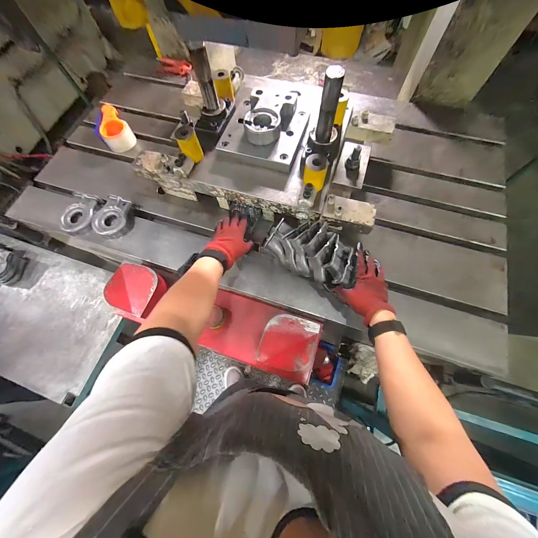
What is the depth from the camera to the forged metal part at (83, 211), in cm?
67.8
